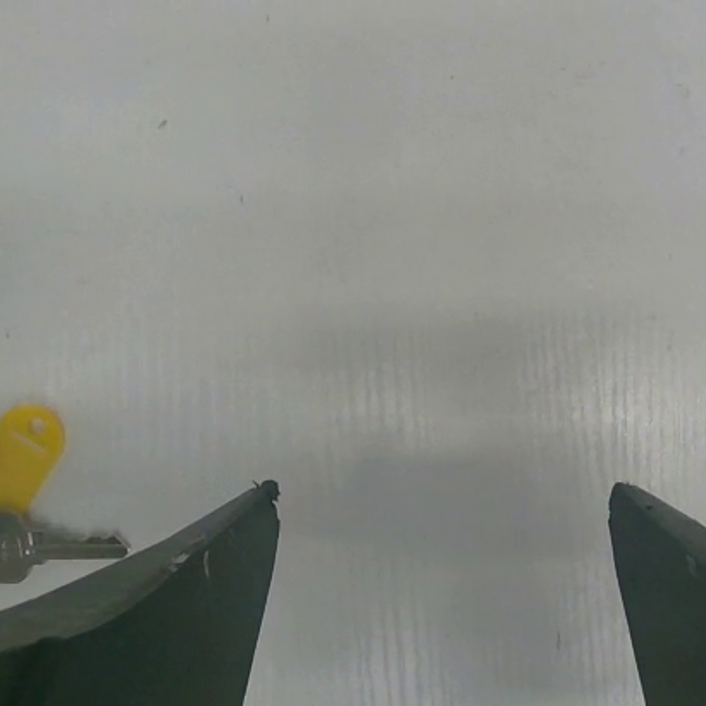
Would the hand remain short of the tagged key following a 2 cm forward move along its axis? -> Yes.
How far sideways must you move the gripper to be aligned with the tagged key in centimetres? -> Centering the tool tip on the tagged key calls for a sideways translation of 14.2 cm to the left.
